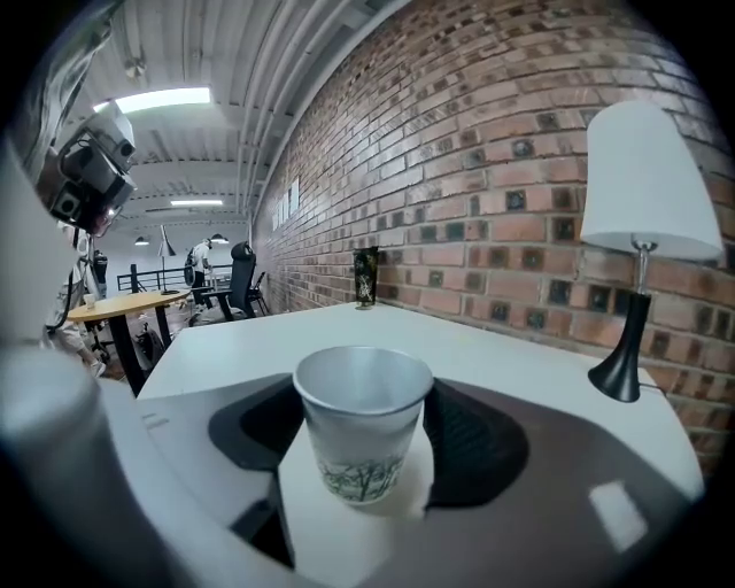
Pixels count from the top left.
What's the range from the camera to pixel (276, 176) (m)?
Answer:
About 1.963 m from the camera.
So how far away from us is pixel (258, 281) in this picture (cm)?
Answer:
Looks like 268.3 cm.
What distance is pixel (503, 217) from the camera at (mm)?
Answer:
It's roughly 298 mm from the lens.
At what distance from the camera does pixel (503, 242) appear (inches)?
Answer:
Approximately 12.1 in.
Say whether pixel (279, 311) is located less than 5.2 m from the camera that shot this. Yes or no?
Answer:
yes
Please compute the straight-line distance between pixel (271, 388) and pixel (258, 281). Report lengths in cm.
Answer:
Close to 318.6 cm.
